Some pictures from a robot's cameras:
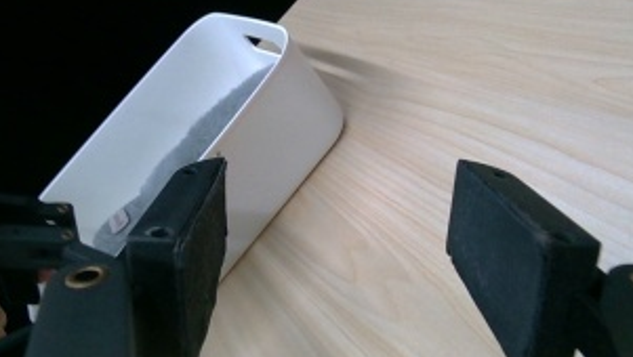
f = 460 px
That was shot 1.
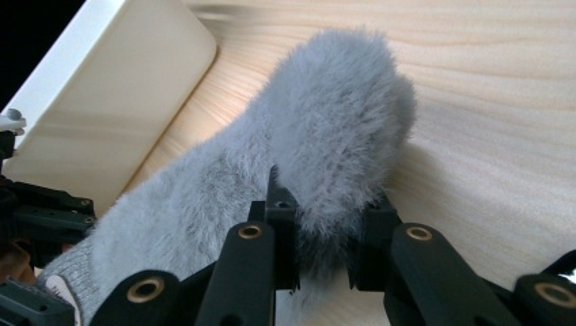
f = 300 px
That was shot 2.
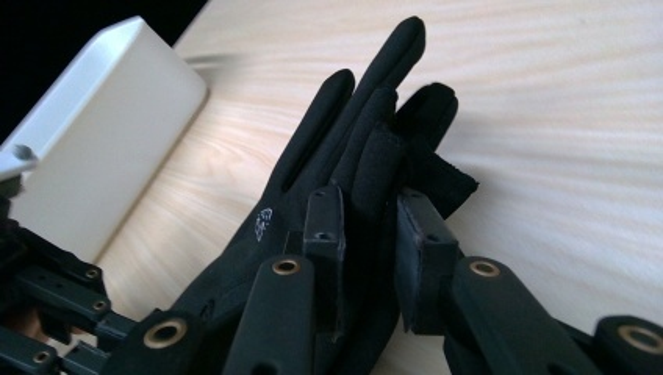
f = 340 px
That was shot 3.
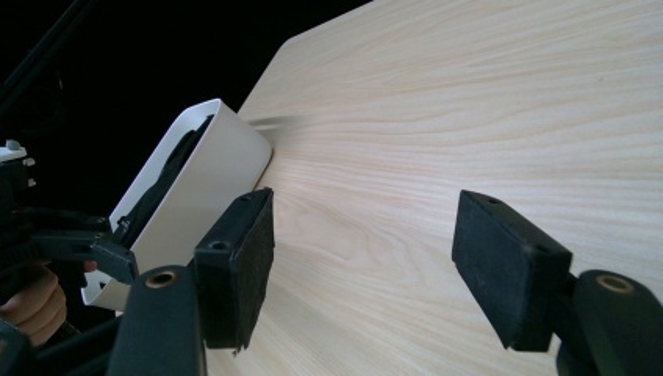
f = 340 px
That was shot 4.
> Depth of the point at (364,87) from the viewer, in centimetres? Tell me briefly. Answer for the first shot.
Somewhere near 39.9cm.
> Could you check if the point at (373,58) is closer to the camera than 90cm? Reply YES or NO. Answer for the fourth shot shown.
YES.
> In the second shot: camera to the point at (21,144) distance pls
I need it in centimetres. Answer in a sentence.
It's roughly 22.3cm from the lens.
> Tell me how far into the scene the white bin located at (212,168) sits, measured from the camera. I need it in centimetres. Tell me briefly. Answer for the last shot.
Depth: 39.7cm.
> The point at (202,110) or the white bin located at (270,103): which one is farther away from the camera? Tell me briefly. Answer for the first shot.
The point at (202,110), I'd say.
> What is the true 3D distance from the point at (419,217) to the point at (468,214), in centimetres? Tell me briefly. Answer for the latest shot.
Best guess: 15.6cm.
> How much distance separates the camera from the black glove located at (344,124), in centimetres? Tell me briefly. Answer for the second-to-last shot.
Close to 12.9cm.
